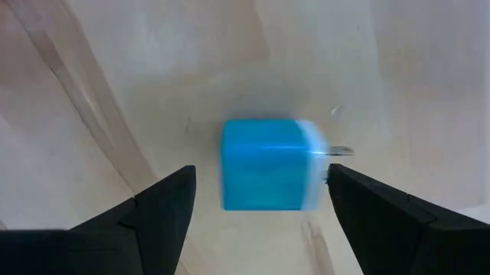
Lining the jaws up with the blue charger cube at pixel (263,165) requires a translation of 0.1 in left and 0.5 in up.
